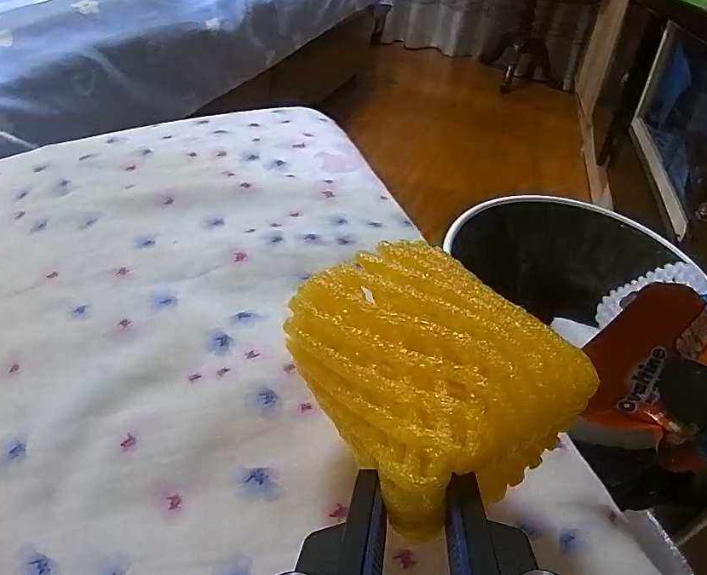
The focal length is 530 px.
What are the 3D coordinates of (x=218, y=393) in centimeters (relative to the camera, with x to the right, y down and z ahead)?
(-5.2, 3.9, 19.4)

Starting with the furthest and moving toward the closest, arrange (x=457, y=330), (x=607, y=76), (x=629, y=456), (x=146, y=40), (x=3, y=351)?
(x=607, y=76)
(x=146, y=40)
(x=629, y=456)
(x=3, y=351)
(x=457, y=330)

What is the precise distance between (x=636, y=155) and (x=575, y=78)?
1.33 meters

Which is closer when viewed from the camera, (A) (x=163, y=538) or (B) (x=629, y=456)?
(A) (x=163, y=538)

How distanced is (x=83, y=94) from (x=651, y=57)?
3.799 ft

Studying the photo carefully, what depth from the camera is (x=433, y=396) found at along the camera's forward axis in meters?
0.11

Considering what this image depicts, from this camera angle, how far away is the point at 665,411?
14.7cm

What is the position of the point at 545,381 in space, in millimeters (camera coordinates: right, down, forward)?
(45, 22, 118)

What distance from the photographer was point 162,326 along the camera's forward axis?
0.22 meters

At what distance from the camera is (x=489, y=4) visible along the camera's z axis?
7.246 ft

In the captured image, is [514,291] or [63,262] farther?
[514,291]

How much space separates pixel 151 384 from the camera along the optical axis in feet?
0.64

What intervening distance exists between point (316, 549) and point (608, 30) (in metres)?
1.95

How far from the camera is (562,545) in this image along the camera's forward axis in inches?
6.08

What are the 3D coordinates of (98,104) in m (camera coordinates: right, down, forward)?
(-0.338, -0.247, 0.613)

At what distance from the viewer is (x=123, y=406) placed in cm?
18.5

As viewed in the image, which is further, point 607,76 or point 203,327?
point 607,76

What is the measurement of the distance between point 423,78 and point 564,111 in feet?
1.94

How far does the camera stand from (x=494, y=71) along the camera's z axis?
2.28m

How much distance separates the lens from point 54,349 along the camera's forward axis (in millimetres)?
205

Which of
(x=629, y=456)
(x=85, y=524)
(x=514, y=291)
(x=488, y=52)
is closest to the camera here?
(x=85, y=524)

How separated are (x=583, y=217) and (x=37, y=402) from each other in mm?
368

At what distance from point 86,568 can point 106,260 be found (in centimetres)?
15.6
